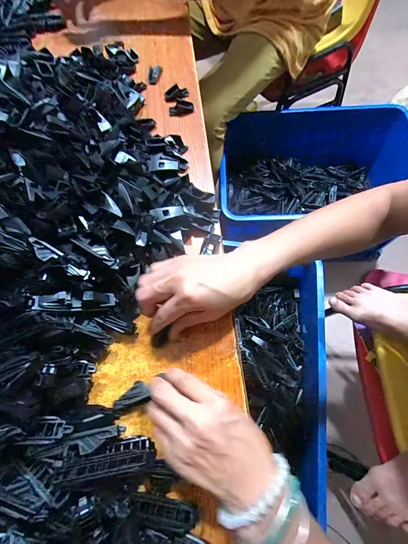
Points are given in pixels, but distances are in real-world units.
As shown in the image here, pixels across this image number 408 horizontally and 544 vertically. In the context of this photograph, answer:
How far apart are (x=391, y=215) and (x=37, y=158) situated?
0.416 m

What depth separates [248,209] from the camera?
763 mm

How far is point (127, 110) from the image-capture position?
40.1 centimetres

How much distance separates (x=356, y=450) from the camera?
70.1 centimetres

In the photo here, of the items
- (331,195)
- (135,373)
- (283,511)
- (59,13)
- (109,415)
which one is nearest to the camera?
(283,511)

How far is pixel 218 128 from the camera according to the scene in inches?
25.49

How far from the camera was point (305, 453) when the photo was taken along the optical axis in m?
0.526

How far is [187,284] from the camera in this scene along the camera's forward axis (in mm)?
228

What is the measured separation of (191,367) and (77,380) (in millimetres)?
114

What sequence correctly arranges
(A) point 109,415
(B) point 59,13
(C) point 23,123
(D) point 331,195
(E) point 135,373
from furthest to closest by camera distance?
(D) point 331,195 > (B) point 59,13 > (C) point 23,123 > (E) point 135,373 > (A) point 109,415

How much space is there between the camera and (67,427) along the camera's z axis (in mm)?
224

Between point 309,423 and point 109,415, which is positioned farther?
point 309,423

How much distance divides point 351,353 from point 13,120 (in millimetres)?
963

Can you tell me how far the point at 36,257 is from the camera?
274 mm

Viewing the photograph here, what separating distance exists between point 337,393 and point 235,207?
65.7cm

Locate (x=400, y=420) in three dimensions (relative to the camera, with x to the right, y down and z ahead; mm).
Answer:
(319, 241, 416)

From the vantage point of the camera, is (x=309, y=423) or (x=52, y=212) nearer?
(x=52, y=212)

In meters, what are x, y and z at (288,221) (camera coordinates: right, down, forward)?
(0.224, -0.135, 0.680)

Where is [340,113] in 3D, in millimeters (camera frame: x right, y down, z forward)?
(445, -516, 831)

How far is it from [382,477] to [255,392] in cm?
26.1

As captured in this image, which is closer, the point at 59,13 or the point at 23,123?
the point at 23,123

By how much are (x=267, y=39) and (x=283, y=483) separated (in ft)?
2.839

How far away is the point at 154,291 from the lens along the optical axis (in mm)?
242
